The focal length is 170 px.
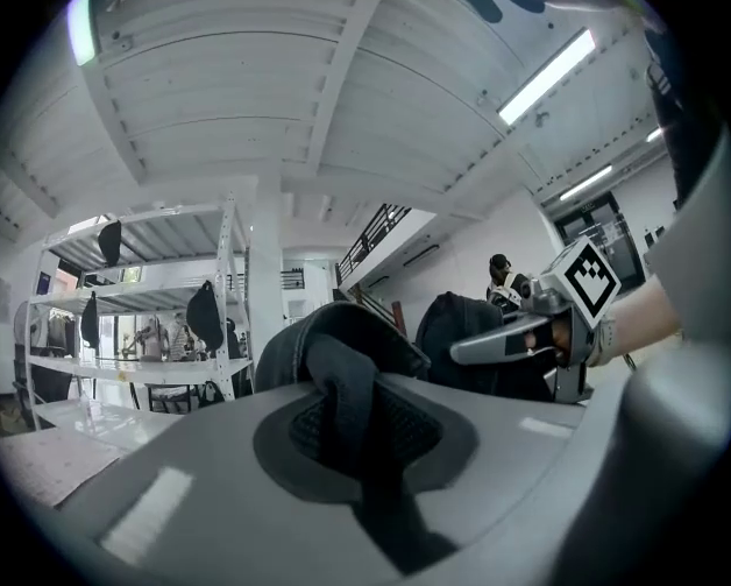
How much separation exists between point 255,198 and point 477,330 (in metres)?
1.722

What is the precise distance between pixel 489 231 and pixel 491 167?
1.442 metres

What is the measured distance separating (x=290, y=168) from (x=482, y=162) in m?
2.417

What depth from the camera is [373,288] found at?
656.7cm

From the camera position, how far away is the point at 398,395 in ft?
0.269

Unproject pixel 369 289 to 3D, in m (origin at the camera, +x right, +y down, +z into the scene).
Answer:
(0.152, -0.133, 6.584)

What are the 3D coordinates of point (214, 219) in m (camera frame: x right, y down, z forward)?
(-0.864, -0.419, 0.763)

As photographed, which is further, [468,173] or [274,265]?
[468,173]

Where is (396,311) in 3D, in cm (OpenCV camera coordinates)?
(74.5, 45.2, 418.7)

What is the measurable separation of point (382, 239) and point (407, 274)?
1.373 metres

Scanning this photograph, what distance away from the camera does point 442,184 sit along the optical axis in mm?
2222

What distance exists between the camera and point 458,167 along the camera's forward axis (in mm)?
1893

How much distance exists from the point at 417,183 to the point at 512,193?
1961 millimetres

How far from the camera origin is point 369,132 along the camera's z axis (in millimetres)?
1345

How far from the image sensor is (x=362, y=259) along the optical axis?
5835 millimetres

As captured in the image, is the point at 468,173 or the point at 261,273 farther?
the point at 468,173

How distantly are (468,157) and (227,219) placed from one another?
266.5 centimetres

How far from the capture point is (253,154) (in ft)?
4.158

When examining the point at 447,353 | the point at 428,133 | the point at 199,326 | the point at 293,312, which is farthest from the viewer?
the point at 293,312

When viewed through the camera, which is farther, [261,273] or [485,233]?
[485,233]

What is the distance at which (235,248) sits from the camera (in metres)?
1.137

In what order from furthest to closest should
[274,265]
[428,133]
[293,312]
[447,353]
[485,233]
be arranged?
[293,312], [485,233], [428,133], [274,265], [447,353]

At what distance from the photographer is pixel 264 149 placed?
1.264 meters
